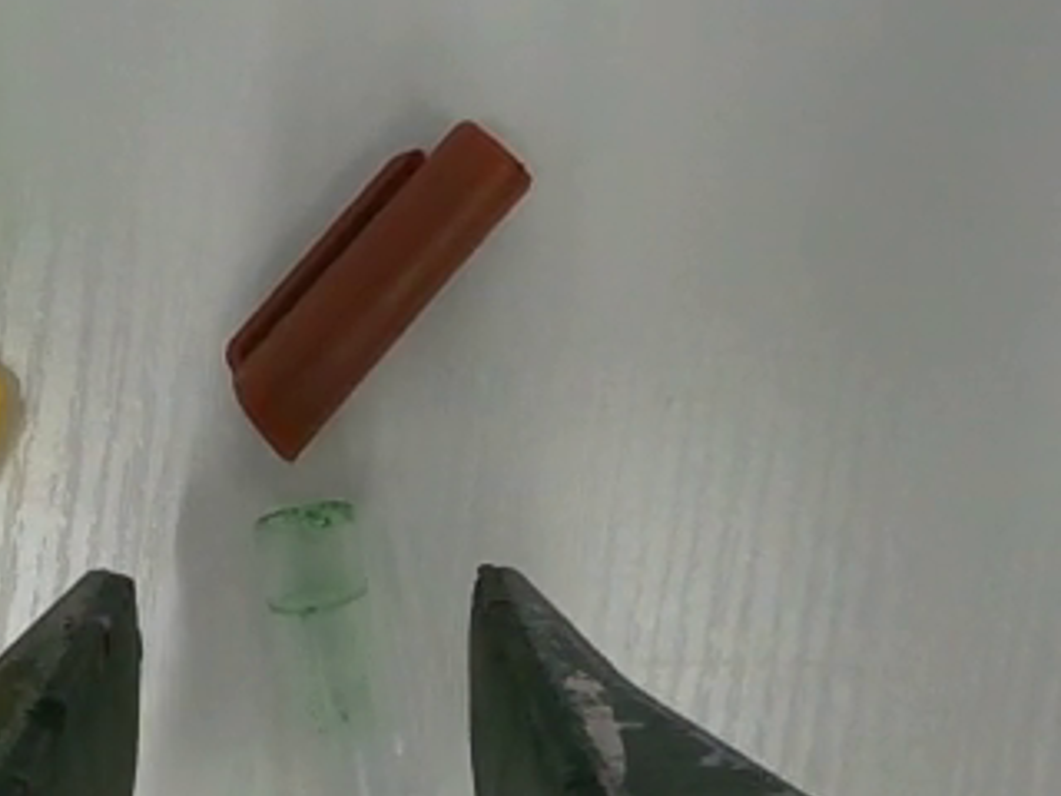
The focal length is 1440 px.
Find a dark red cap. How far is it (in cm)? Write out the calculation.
Location: (439, 194)
Endpoints: (249, 415), (489, 136)
Size in pixels = √((489 - 249)² + (415 - 136)²) = 368 px
True size ≈ 4.0 cm
Depth = focal length · true size / size in pixels = 1440 · 4.0 / 368 = 15.7 cm
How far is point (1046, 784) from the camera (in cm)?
17.1
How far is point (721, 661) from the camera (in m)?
0.171
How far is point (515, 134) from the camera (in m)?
0.164
